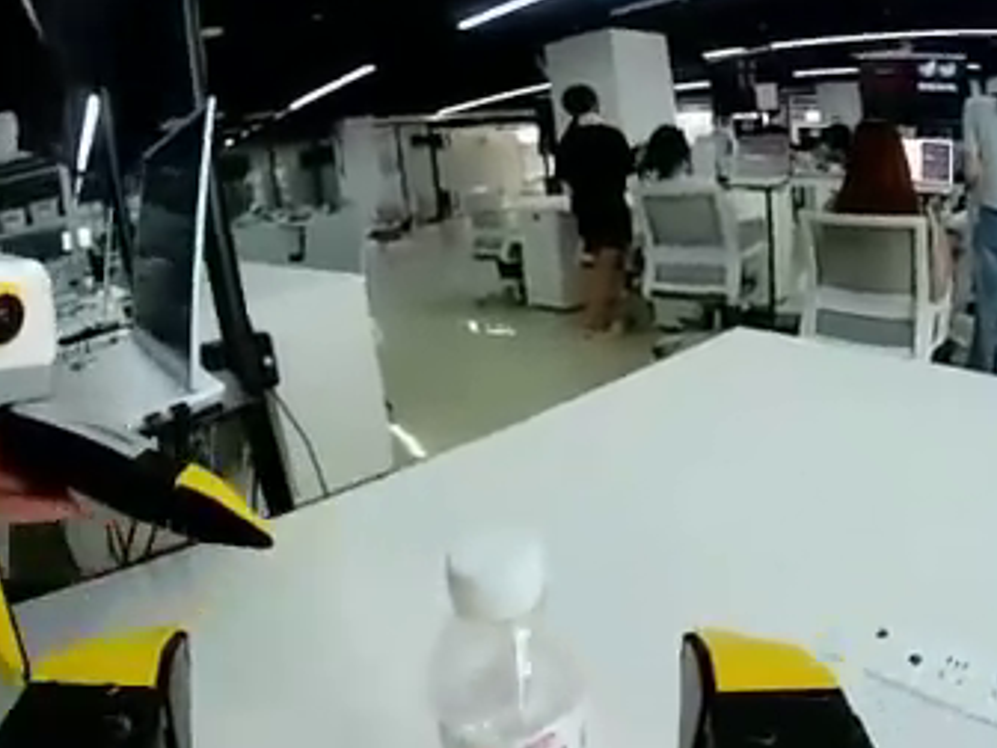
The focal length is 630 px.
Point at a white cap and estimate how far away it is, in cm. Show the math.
Pixel: (497, 568)
Endpoints: (446, 575), (544, 575)
Size in pixels = 544 − 446 = 98 px
Actual size ≈ 3.1 cm
Distance from the camera = focal length × actual size ÷ size in pixels = 630 × 3.1 ÷ 98 = 19.9 cm
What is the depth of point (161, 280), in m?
0.602
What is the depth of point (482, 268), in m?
4.999
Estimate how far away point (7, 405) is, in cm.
22.6
